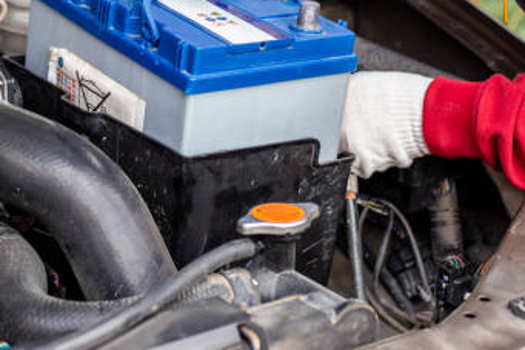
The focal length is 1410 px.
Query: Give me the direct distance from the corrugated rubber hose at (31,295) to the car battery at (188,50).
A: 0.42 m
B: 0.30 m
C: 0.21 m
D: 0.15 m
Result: C: 0.21 m
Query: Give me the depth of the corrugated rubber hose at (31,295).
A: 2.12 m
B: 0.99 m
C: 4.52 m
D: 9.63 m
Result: B: 0.99 m
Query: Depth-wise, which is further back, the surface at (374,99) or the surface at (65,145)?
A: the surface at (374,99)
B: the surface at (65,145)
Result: A: the surface at (374,99)
